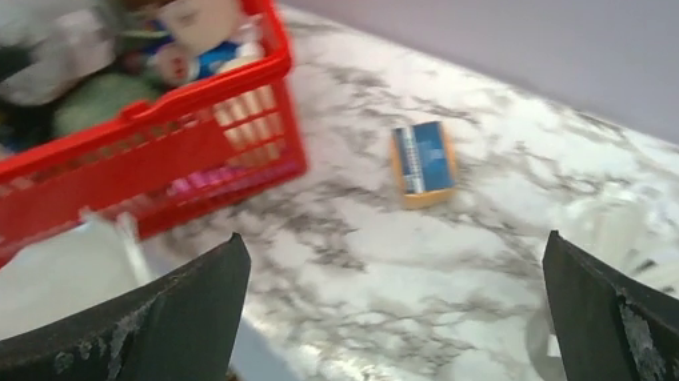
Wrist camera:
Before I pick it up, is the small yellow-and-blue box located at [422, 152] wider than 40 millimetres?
yes

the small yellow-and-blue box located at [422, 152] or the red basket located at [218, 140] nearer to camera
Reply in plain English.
The red basket is in front.

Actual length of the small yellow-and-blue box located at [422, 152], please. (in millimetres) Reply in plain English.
I'd put the small yellow-and-blue box located at [422, 152] at 107 millimetres.

